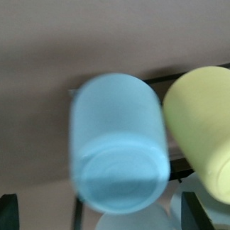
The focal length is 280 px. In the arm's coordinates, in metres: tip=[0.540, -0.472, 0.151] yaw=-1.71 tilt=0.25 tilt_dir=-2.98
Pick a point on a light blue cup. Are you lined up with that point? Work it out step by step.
Light blue cup: at (116, 147)
Spot straight below the gripper: (100, 182)
Gap right in the image: about 0.011 m
Gap up in the image: about 0.025 m
Image right, in the arm's axes = (cos(yaw), sin(yaw)) = (cos(-1.71), sin(-1.71)) = (-0.139, -0.990)
Image up, in the arm's axes = (-sin(yaw), cos(yaw)) = (0.990, -0.139)
Move = gap right * image right + gap up * image up = 0.011 * (-0.139, -0.990) + 0.025 * (0.990, -0.139) = (0.023, -0.014) m
Goal = tip + move = (0.540, -0.472) + (0.023, -0.014) = (0.563, -0.486) m
Length of the move = sqrt(0.023^2 + (-0.014)^2) = 0.027 m
Lined up (within 0.02 m)? 0.027 >= 0.02, so no
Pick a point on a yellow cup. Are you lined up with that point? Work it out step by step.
Yellow cup: at (227, 133)
Spot straight below the gripper: (100, 182)
Gap right in the image: about 0.076 m
Gap up in the image: about 0.035 m
Image right, in the arm's axes = (cos(yaw), sin(yaw)) = (cos(-1.71), sin(-1.71)) = (-0.139, -0.990)
Image up, in the arm's axes = (-sin(yaw), cos(yaw)) = (0.990, -0.139)
Move = gap right * image right + gap up * image up = 0.076 * (-0.139, -0.990) + 0.035 * (0.990, -0.139) = (0.024, -0.080) m
Goal = tip + move = (0.540, -0.472) + (0.024, -0.080) = (0.564, -0.552) m
Length of the move = sqrt(0.024^2 + (-0.080)^2) = 0.084 m
Lined up (within 0.02 m)? 0.084 >= 0.02, so no
